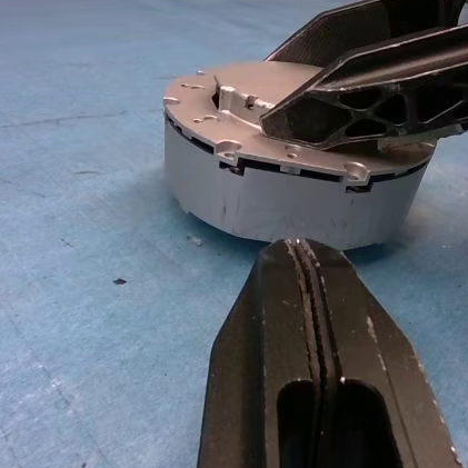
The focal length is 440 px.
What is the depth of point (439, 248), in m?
0.159
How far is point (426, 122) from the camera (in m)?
0.117
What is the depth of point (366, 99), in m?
0.112
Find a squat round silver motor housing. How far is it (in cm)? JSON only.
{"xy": [264, 188], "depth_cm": 12.8}
